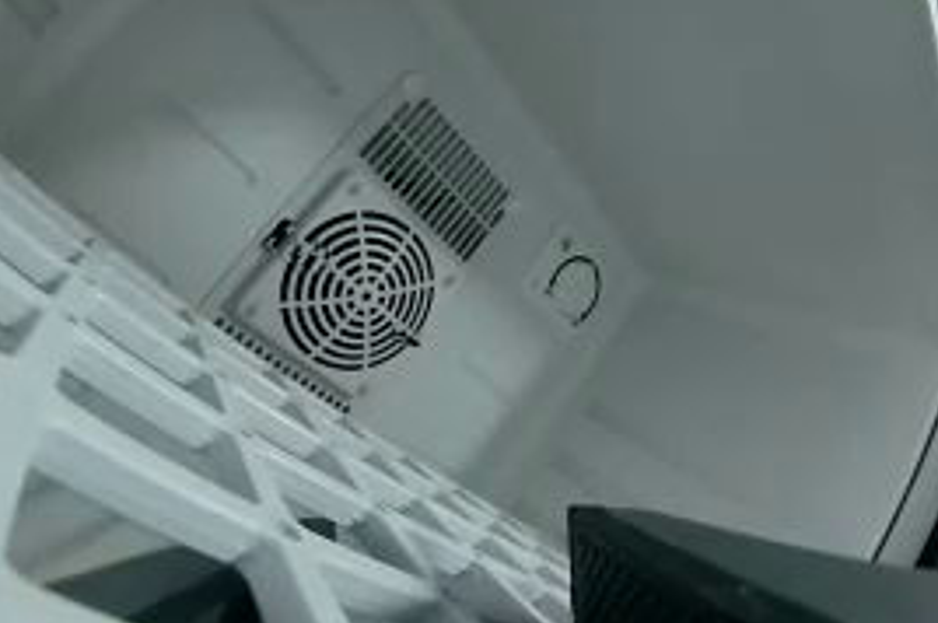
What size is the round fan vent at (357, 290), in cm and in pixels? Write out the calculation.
Physical span ≈ 7.9 cm
Edge pixels: (357, 211), (357, 369)
Span in pixels = 369 - 211 = 158 px
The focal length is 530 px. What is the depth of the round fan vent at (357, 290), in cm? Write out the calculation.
Distance from the camera = focal length * physical span / span in pixels = 530 * 7.9 / 158 = 26.5 cm
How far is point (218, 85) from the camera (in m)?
0.211
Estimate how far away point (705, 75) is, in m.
0.186
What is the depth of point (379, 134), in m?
0.252
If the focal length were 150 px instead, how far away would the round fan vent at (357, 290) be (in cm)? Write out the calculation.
Distance from the camera = focal length * physical span / span in pixels = 150 * 7.9 / 158 = 7.5 cm
